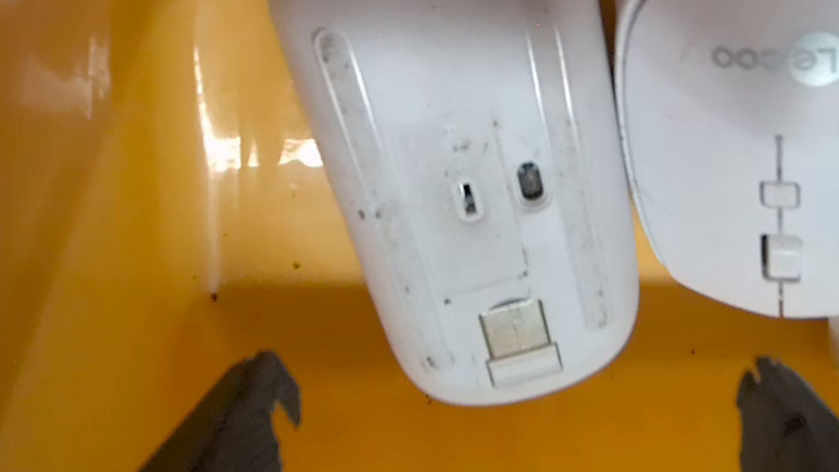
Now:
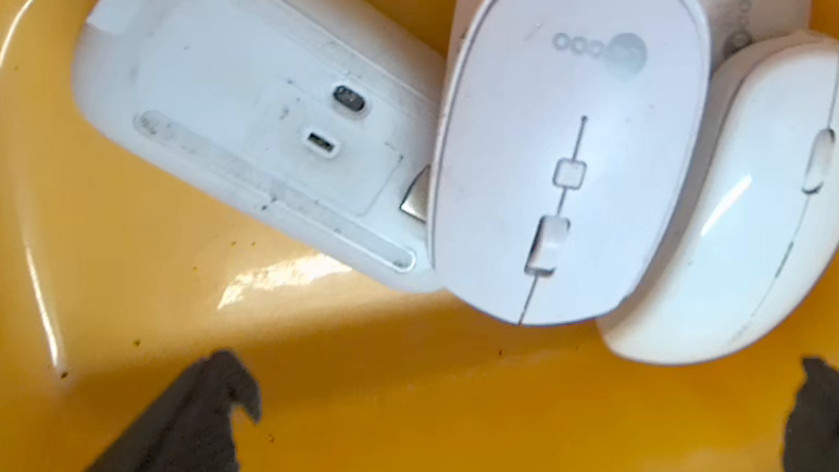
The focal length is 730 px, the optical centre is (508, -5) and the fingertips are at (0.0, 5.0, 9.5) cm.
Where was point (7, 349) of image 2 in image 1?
[157, 243]
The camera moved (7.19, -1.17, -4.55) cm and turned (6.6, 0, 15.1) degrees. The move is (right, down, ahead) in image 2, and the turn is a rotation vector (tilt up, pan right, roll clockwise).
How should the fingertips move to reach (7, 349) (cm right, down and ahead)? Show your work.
In image 1: (157, 243)
Lens distortion: small
Without the rotation = (157, 243) rotated by (-6.6, 0, -15.1) degrees = (230, 430)
Shift in x = 230 - 7 = 223 px
Pixels from centre = 230 - 508 = -278 px
Depth = (focal length * move right - pixels from centre * move ahead) / shift = (730 * 7.19 - (-278) * (-4.55)) / 223 = (5248.7 - 1264.9) / 223 = 3983.8 / 223 = 17.9 cm
Right of the camera ≈ -12.4 cm
Down from the camera ≈ 8.2 cm
From the fingertips = (right, down, depth) - fingertips = (-12.4, 8.2, 17.9) - (0.0, 5.0, 9.5) = (-12.4, 3.2, 8.4) cm
Would closing now pinch that exact spot? no
